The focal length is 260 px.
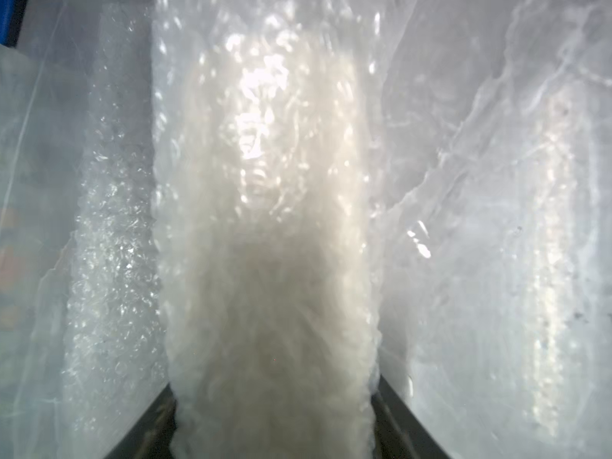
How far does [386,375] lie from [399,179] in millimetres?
75

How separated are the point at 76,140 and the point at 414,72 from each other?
224mm

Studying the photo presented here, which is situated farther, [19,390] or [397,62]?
[19,390]

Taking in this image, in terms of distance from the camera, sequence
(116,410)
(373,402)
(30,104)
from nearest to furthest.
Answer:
(373,402) → (116,410) → (30,104)

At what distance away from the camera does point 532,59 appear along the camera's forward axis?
9.2cm

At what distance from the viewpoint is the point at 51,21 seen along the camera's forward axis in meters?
0.183

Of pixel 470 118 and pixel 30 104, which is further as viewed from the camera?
pixel 30 104

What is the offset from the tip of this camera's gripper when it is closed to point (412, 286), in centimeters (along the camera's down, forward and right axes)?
(-3.0, 1.0, 5.0)

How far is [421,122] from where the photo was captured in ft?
0.335

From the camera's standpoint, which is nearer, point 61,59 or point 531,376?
point 531,376

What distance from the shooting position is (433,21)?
100 mm

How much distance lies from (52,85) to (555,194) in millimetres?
309

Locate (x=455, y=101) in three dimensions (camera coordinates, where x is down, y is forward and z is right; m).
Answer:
(-0.043, 0.099, 0.054)

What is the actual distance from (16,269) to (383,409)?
1.032 feet

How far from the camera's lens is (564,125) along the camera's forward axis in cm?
9.0

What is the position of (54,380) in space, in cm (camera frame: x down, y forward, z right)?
(11.7, 19.2, -20.8)

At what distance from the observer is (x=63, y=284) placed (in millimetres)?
184

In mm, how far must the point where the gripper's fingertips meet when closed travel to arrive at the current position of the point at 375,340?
39

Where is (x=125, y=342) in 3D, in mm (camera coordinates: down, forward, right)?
(72, 162, -122)

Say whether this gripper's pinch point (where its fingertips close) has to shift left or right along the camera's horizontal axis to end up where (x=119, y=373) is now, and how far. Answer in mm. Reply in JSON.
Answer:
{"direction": "left", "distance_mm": 120}

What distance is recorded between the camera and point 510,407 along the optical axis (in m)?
0.096

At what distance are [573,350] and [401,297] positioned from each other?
5.2 cm

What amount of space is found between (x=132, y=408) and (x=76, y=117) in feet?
0.649

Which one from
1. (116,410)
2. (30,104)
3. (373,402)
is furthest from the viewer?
(30,104)

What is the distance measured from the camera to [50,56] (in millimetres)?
185

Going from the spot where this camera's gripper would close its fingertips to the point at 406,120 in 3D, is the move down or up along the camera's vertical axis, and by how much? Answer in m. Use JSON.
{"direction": "up", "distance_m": 0.091}

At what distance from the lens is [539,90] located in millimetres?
92
